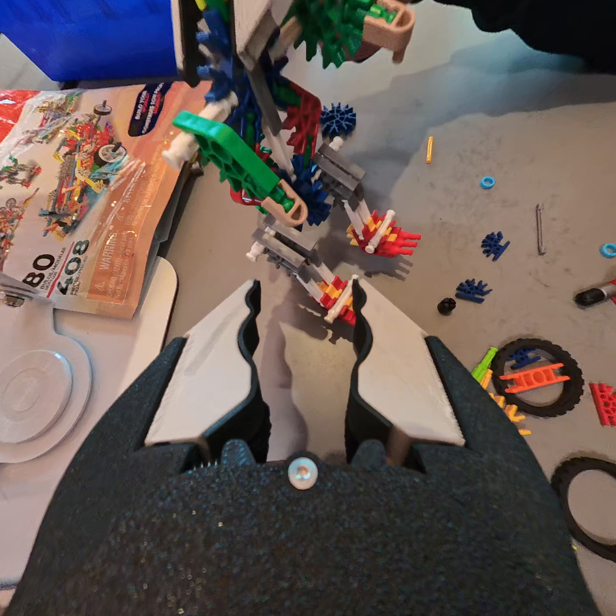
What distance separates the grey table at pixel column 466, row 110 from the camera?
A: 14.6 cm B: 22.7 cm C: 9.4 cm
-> B
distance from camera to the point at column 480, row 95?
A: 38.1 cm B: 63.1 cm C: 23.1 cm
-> C
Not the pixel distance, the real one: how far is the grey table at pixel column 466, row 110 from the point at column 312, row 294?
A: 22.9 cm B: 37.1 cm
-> A
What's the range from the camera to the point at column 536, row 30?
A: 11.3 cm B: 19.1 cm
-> B
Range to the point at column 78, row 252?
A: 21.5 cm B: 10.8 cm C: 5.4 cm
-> A
